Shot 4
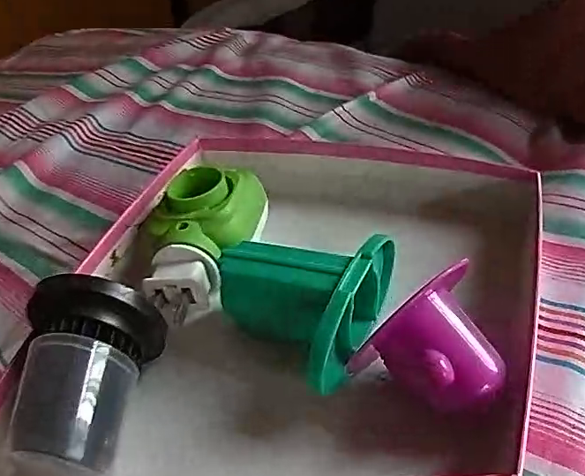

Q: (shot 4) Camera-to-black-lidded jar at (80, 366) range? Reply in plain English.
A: Maybe 17.2 cm.
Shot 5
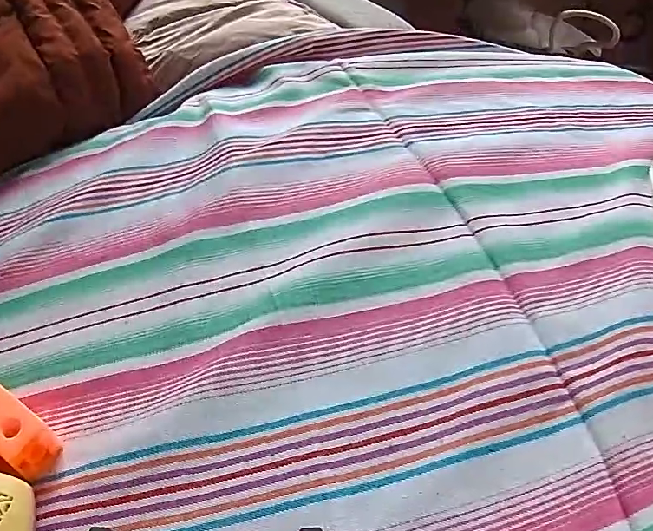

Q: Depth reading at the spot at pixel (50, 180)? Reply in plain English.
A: The spot at pixel (50, 180) sits about 29.8 cm away.
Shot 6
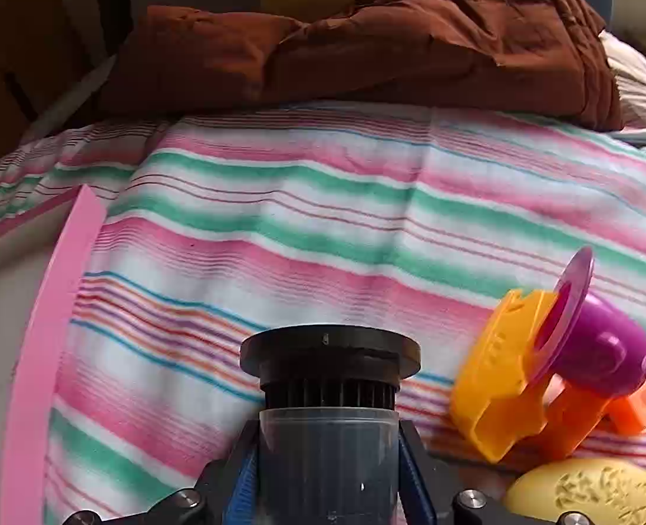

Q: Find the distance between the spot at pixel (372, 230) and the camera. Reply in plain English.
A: Roughly 18.3 cm.
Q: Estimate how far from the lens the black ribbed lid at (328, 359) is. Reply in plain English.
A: I'd say 9.3 cm.
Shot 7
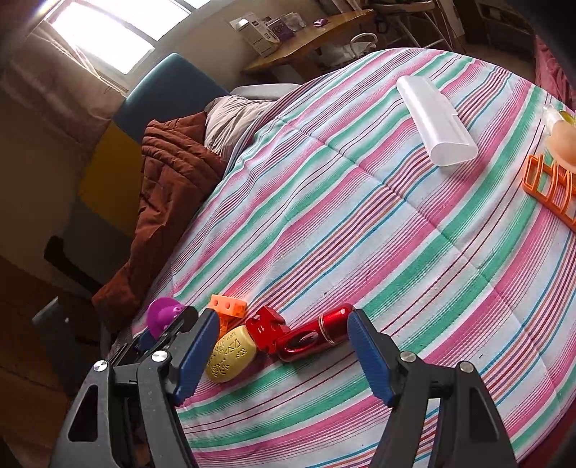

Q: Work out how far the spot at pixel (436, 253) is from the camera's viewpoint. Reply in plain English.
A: It's roughly 14.0 cm from the lens.
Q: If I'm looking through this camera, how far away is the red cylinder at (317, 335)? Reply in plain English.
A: Depth: 15.4 cm.
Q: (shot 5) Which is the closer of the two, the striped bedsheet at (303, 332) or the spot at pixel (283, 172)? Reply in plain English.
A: The striped bedsheet at (303, 332).
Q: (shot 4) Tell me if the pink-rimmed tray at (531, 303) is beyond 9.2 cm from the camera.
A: Yes
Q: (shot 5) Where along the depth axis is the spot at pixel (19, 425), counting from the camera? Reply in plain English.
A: Estimated at 15.8 cm.
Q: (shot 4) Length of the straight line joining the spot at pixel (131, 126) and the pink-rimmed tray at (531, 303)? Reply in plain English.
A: 33.9 cm or so.
